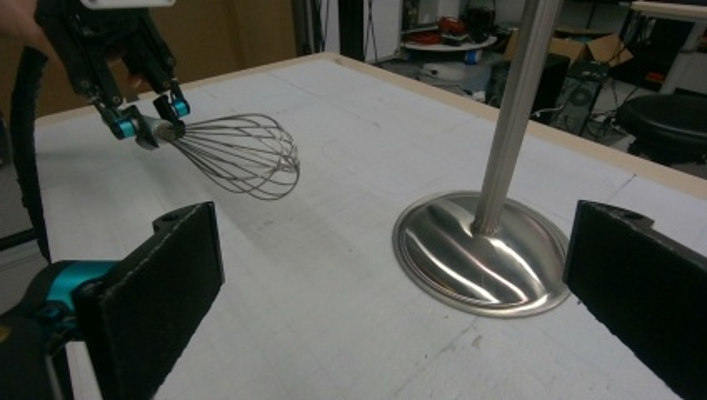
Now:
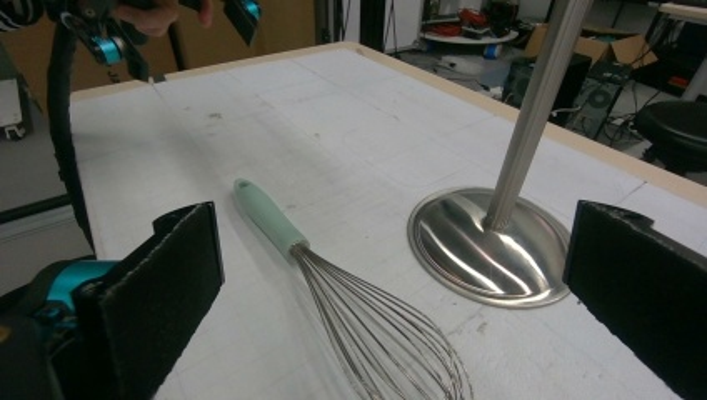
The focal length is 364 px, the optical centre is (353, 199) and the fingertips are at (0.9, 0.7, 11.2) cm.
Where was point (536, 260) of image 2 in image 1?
[529, 264]
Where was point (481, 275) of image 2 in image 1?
[472, 284]
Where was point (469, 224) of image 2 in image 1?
[457, 229]
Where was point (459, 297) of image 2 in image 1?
[450, 309]
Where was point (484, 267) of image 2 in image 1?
[475, 275]
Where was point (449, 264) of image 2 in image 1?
[438, 274]
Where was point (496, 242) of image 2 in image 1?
[486, 247]
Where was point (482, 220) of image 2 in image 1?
[471, 225]
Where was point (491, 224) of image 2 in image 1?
[480, 228]
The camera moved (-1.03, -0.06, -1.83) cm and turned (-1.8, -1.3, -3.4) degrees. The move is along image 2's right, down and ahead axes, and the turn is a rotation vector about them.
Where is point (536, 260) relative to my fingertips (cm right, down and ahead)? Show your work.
Same point in image 1: (529, 264)
Lens distortion: small
Without the rotation = (529, 264) rotated by (1.8, 1.3, 3.4) degrees = (534, 264)
Shift in y = 264 − 260 = 4 px, too small to triangulate
Estimated depth ≈ 28.7 cm
Right of the camera = (x − centre x) × depth ÷ focal length = (536 − 353) × 28.7 ÷ 364 = 14.4 cm
Down from the camera = (y − centre y) × depth ÷ focal length = (260 − 199) × 28.7 ÷ 364 = 4.8 cm
From the fingertips = (right, down, depth) − fingertips = (14.4, 4.8, 28.7) − (0.9, 0.7, 11.2) = (13.5, 4.1, 17.5) cm
Would closing now pinch that exact spot? no
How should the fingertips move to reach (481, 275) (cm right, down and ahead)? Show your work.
Same point in image 1: (472, 284)
Lens distortion: small
Without the rotation = (472, 284) rotated by (1.8, 1.3, 3.4) degrees = (475, 280)
Shift in x = 475 − 481 = -6 px, too small to triangulate
Estimated depth ≈ 28.0 cm
Right of the camera = (x − centre x) × depth ÷ focal length = (481 − 353) × 28.0 ÷ 364 = 9.8 cm
Down from the camera = (y − centre y) × depth ÷ focal length = (275 − 199) × 28.0 ÷ 364 = 5.8 cm
From the fingertips = (right, down, depth) − fingertips = (9.8, 5.8, 28.0) − (0.9, 0.7, 11.2) = (8.9, 5.1, 16.8) cm
Would closing now pinch that exact spot? no
